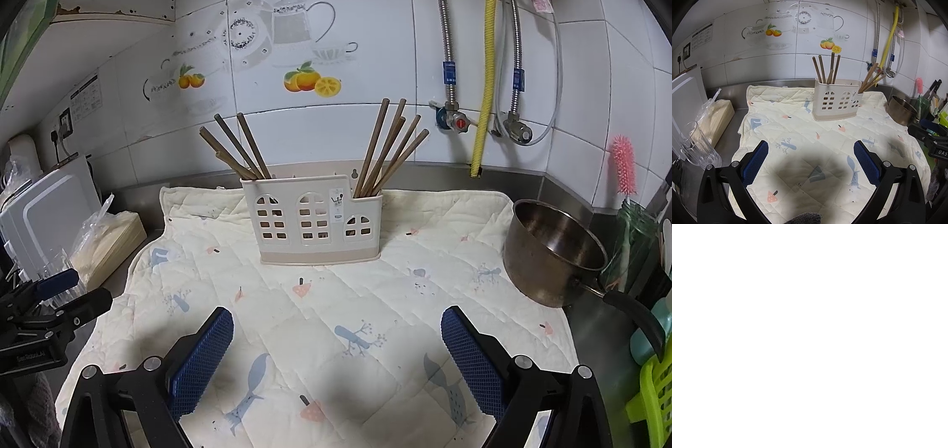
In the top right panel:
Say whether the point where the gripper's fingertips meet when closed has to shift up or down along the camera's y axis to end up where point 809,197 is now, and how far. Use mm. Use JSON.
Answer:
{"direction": "down", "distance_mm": 144}

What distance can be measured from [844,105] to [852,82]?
0.364ft

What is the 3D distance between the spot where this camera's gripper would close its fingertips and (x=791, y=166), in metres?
0.148

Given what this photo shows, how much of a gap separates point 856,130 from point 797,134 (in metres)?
0.208

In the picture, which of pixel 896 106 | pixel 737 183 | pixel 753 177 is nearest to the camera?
pixel 737 183

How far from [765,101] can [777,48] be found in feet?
0.739

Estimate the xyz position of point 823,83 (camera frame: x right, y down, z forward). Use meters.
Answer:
(0.041, -0.090, 0.334)

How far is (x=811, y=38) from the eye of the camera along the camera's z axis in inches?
14.15

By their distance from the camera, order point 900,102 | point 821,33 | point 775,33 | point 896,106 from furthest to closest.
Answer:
point 900,102
point 896,106
point 821,33
point 775,33

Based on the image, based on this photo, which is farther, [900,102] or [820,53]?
[900,102]

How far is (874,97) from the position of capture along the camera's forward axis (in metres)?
0.534

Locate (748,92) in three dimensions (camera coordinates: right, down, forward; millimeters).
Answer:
(-254, -78, 378)

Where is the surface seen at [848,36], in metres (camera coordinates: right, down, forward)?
(0.170, -0.338, 0.372)

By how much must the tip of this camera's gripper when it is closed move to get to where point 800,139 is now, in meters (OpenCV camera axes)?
(-0.032, 0.049, 0.178)

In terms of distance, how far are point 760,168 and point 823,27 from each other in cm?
53.3

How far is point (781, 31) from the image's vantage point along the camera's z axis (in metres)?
0.318

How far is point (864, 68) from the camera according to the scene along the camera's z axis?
474 millimetres

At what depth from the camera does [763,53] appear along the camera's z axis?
0.353 meters

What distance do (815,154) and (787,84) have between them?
0.292 meters

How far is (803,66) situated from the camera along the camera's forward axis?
1.391ft

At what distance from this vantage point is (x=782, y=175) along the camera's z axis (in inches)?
8.13

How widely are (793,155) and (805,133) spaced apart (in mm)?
93

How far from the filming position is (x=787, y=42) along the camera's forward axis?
0.351 m

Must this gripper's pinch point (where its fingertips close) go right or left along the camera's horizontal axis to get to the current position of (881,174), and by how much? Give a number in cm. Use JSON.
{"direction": "right", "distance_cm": 5.3}

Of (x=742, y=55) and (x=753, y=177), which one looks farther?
(x=742, y=55)

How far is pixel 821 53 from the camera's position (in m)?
0.404
